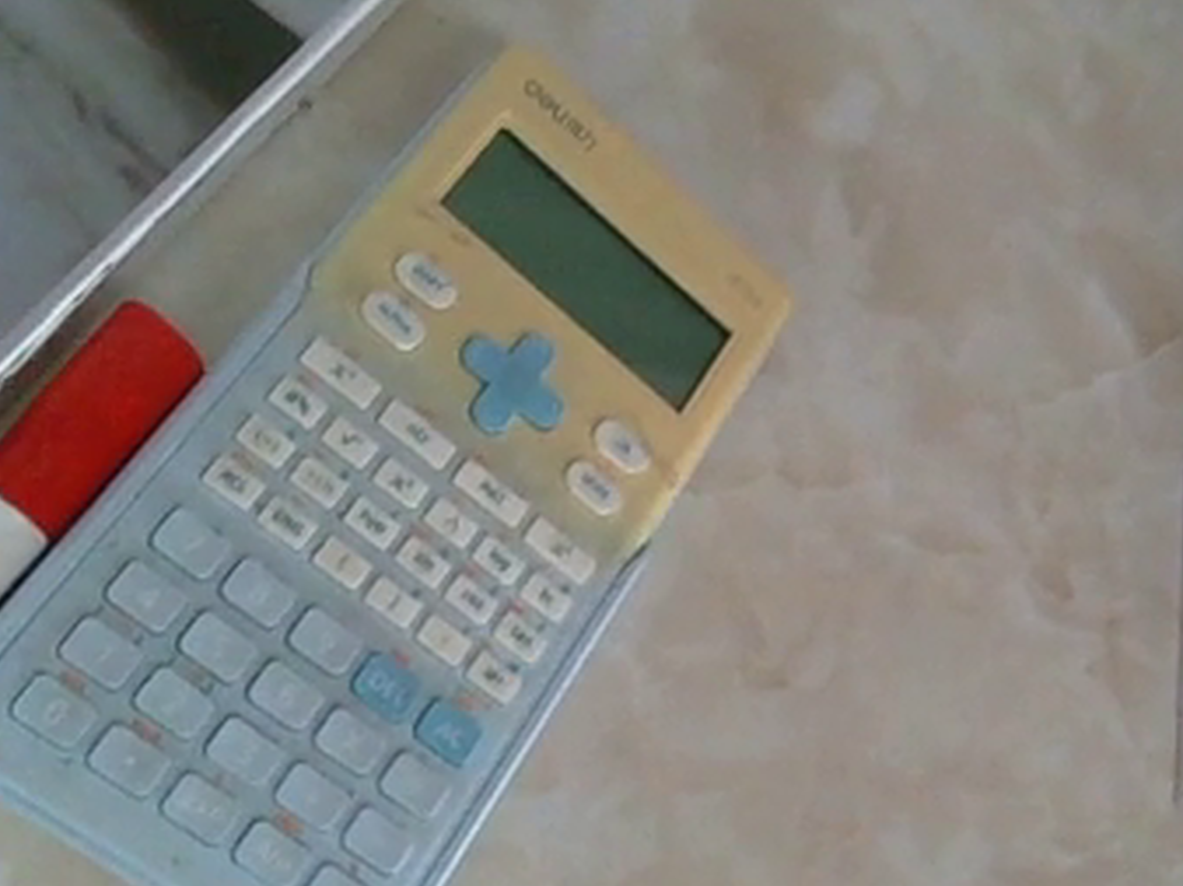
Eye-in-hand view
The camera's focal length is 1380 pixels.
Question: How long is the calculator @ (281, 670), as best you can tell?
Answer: Approx. 16.1 centimetres

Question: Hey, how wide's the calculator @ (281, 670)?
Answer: Approx. 8.0 centimetres

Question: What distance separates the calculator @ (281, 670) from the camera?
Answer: Approx. 21.8 centimetres

